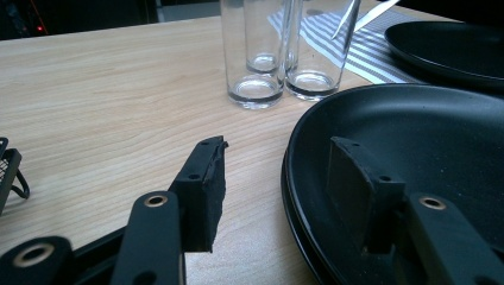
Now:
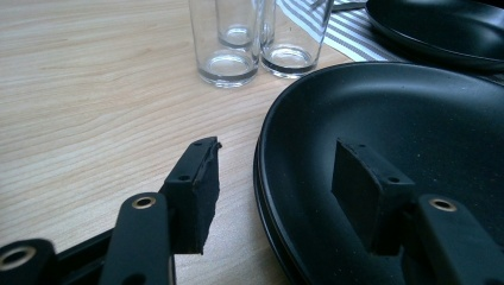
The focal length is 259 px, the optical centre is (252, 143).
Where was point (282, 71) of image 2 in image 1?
[305, 94]
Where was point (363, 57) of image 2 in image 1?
[383, 80]
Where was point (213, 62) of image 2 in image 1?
[241, 86]
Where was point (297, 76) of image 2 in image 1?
[320, 98]
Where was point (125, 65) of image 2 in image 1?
[163, 90]
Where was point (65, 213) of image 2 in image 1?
[112, 215]
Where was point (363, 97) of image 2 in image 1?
[384, 117]
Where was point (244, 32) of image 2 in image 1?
[270, 60]
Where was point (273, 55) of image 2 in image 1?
[297, 79]
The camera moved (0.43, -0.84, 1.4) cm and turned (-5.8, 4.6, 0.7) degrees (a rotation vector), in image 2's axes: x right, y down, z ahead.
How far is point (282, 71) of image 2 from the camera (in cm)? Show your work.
Same point in image 1: (305, 94)
Lens distortion: small
With the camera's turn undone = (305, 94) rotated by (5.8, -4.6, -0.7) degrees = (284, 67)
Shift in y = 67 - 71 = -4 px, too small to triangulate
Depth: about 24.4 cm
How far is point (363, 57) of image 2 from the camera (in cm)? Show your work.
Same point in image 1: (383, 80)
Lens distortion: small
With the camera's turn undone = (383, 80) rotated by (5.8, -4.6, -0.7) degrees = (360, 53)
Shift in y = 53 - 57 = -4 px, too small to triangulate
Depth: about 28.8 cm
